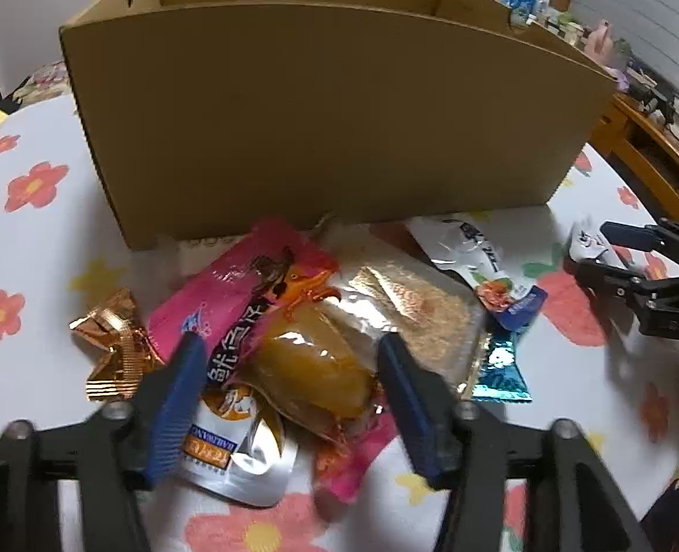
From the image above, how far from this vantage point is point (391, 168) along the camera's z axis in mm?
171

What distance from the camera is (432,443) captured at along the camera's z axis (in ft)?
0.237

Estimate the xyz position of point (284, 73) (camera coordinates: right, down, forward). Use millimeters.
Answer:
(-18, -71, 111)

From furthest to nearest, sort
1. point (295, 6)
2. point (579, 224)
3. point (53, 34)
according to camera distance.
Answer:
point (53, 34) → point (579, 224) → point (295, 6)

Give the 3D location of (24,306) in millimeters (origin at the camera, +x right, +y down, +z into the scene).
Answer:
(-160, 20, 132)

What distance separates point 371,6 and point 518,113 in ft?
0.773

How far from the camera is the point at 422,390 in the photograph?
89mm

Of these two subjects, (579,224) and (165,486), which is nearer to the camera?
(165,486)

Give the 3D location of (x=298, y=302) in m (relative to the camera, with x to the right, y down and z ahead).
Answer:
(-0.016, 0.010, 0.138)

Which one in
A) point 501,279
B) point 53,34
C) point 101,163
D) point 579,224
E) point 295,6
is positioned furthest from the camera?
point 53,34

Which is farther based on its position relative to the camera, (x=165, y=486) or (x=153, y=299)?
(x=153, y=299)

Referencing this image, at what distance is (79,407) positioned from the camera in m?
0.115

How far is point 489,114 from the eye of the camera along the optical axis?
0.156 metres

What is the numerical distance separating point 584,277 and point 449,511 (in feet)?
0.740

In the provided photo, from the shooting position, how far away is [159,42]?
86 mm

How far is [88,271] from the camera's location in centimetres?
15.3

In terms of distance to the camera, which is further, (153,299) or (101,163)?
(153,299)

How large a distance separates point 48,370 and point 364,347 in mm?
142

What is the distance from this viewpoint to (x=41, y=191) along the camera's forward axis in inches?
6.93

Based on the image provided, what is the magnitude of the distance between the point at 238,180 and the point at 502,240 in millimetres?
169

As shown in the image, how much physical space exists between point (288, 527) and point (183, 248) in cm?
13.1

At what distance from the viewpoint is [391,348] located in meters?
0.109

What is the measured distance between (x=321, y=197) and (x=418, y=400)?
11.7cm
